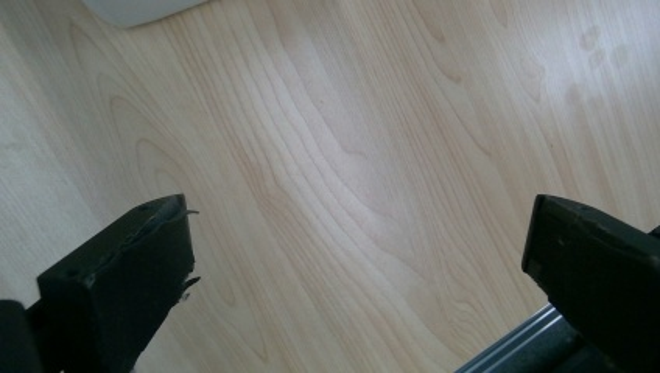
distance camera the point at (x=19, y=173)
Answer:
7.7 in.
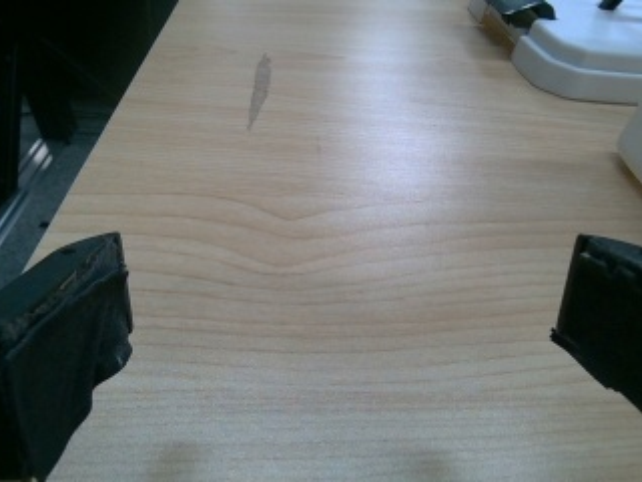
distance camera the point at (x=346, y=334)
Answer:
5.3 in.
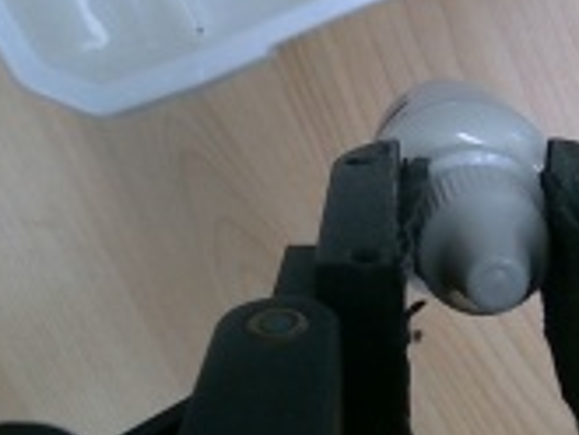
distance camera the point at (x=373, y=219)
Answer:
3.4 in.
